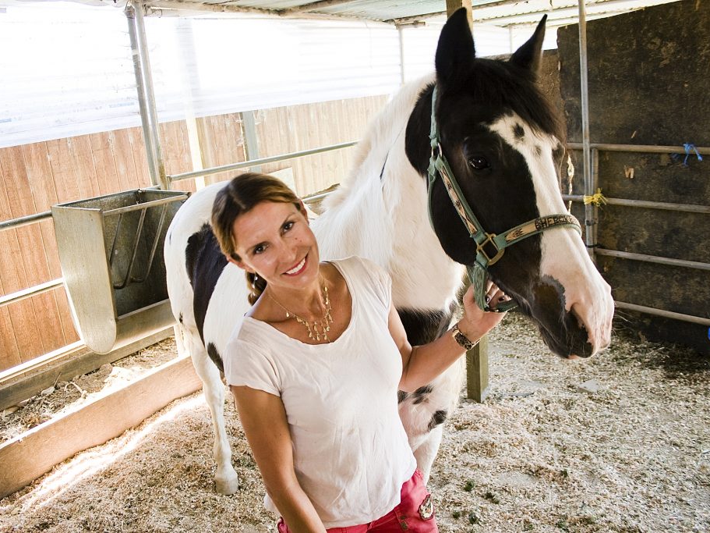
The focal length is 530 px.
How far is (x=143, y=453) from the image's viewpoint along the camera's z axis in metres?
2.80

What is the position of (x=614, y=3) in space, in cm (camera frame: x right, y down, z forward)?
(240, -243, 493)

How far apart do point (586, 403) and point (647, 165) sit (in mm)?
1602

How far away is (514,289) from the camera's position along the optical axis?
1.11m

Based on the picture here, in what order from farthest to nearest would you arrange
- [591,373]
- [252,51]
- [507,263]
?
1. [252,51]
2. [591,373]
3. [507,263]

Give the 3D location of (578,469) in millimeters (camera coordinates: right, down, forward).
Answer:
(1001, 907, 2382)

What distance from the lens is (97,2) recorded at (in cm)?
273

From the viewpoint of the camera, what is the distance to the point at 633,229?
359 centimetres

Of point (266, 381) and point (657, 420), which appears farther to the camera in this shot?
point (657, 420)

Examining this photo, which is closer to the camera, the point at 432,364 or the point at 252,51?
the point at 432,364

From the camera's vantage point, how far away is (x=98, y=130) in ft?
10.6

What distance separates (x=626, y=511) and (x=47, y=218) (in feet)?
9.59

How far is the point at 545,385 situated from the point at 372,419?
2.43 m

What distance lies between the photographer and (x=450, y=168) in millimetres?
1143

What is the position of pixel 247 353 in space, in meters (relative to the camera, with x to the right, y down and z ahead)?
(-0.19, 0.15, 0.93)

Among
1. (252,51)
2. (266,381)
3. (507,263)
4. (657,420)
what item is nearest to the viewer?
(266,381)

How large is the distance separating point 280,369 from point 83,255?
6.50 feet

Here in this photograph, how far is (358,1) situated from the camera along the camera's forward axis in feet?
12.5

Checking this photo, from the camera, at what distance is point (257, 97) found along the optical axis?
4246mm

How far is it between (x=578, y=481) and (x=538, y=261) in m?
1.68

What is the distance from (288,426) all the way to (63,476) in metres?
2.24

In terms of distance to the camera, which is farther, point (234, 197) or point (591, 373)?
point (591, 373)

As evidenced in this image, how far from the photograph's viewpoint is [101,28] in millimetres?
3085
